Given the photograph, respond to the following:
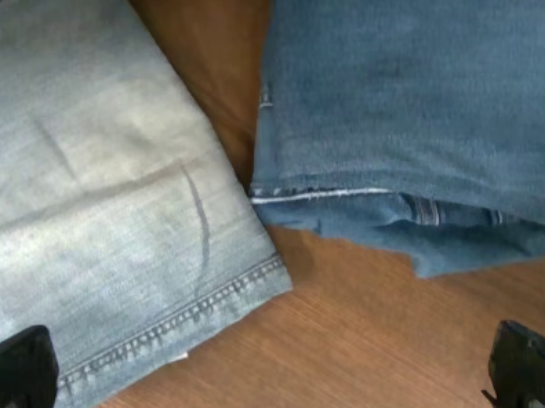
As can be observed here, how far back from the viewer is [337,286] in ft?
0.950

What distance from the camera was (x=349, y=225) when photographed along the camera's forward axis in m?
0.270

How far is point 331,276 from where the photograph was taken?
29.0cm

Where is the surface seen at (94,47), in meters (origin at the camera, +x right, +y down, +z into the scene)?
(-0.106, -0.093, 0.263)

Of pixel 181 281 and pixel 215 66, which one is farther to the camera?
pixel 215 66

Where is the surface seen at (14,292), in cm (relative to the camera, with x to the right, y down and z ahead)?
(-13.7, 4.7, 23.9)

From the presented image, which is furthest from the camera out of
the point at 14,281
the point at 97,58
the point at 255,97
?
the point at 255,97

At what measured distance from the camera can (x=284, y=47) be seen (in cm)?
25.0

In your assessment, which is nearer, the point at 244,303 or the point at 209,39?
the point at 244,303

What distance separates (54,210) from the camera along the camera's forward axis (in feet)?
0.811

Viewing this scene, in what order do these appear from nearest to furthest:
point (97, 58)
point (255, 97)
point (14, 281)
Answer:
point (14, 281), point (97, 58), point (255, 97)

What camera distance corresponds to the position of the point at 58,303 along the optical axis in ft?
0.789

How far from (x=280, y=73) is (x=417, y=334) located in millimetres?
183

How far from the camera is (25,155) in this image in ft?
0.816

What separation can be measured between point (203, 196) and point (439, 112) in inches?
5.57

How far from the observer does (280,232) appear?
293 mm

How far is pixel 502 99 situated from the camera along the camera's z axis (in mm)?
252

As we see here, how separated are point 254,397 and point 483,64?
24.1 centimetres

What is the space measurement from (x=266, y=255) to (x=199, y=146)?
0.077m

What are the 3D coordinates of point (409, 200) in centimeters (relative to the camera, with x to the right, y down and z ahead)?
(7.9, -0.2, 25.9)

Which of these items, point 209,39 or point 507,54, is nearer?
point 507,54

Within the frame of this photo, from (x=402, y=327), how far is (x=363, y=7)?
197 millimetres

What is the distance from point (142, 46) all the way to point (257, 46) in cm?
8.1
